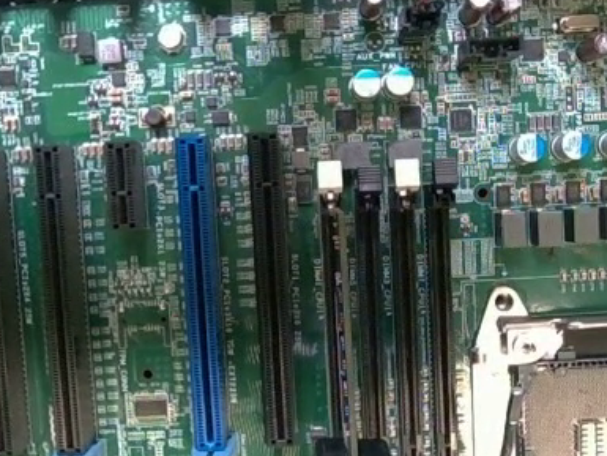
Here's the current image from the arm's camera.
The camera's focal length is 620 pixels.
Prompt: I'd like the distance from the camera to the bare processor socket at (604, 445).
Response: ~18.5cm

Prompt: Depth to pixel (358, 232), please.
Response: ~18.1cm

Prompt: What depth does the camera see pixel (144, 261) at?
Response: ~18.6cm

Prompt: Depth of pixel (339, 7) from the viewer?
Response: ~18.0cm

Prompt: What's the range from the camera to pixel (158, 90)?
Response: ~18.2cm

